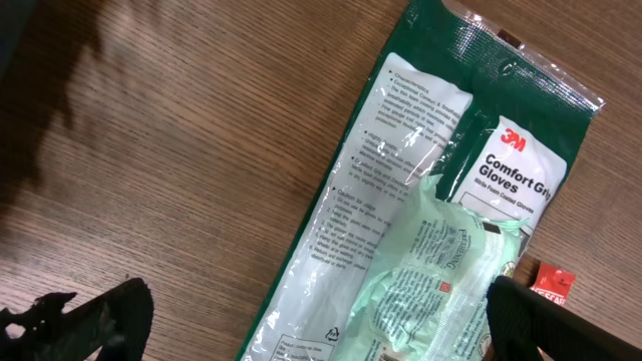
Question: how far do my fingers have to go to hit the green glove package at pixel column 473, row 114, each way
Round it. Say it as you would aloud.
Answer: three inches right, then one inch up, then four inches forward

